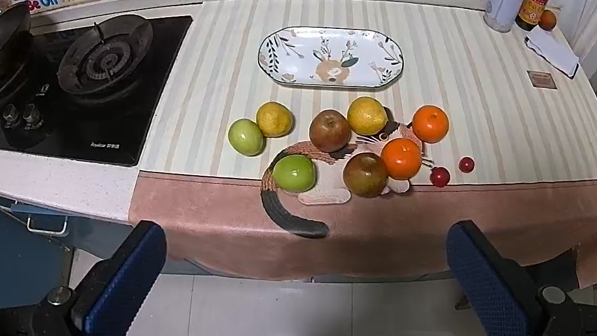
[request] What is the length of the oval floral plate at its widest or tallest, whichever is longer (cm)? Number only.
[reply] 28.2
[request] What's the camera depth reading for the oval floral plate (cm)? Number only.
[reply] 66.8
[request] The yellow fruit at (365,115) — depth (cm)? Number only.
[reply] 52.9
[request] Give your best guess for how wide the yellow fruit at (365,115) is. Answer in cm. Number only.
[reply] 6.4
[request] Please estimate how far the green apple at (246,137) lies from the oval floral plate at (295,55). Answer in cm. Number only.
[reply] 22.7
